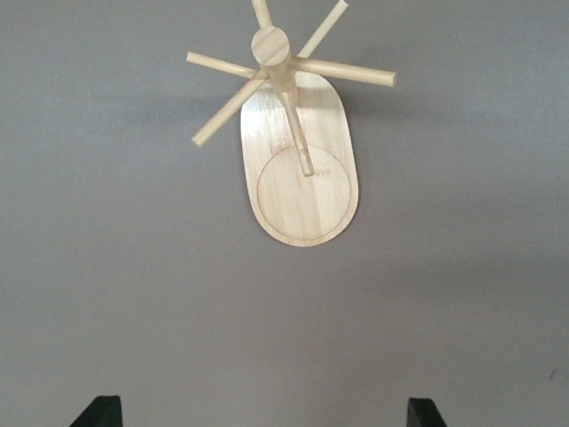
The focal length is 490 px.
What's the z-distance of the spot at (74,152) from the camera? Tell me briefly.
0.629 metres, roughly.
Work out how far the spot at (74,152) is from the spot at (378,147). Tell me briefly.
Somewhere around 0.388 metres.
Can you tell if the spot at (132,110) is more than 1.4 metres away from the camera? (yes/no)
no
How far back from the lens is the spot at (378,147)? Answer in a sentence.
The camera is 0.612 metres from the spot at (378,147).
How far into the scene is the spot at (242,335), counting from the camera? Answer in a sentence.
The spot at (242,335) sits about 0.650 metres away.
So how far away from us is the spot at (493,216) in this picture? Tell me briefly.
Roughly 0.615 metres from the viewpoint.
